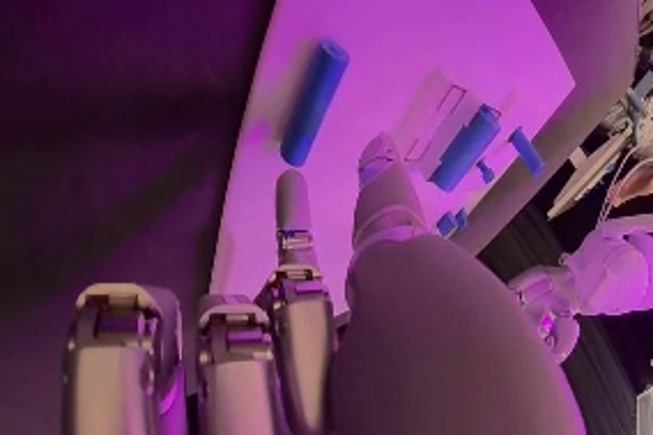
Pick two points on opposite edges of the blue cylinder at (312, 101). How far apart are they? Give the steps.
True size: about 4.8 cm
Opposite edges: (288, 162), (335, 45)
Size in the image = sqrt((335 - 288)^2 + (162 - 45)^2) = 126 px
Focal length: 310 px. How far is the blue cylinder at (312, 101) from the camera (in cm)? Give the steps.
Depth = focal length * true size / size in the image = 310 * 4.8 / 126 = 11.8 cm
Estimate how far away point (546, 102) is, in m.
0.298
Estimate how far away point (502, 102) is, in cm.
24.1
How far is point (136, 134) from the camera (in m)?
0.102
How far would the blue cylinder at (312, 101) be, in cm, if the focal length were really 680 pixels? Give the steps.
Depth = focal length * true size / size in the image = 680 * 4.8 / 126 = 25.9 cm
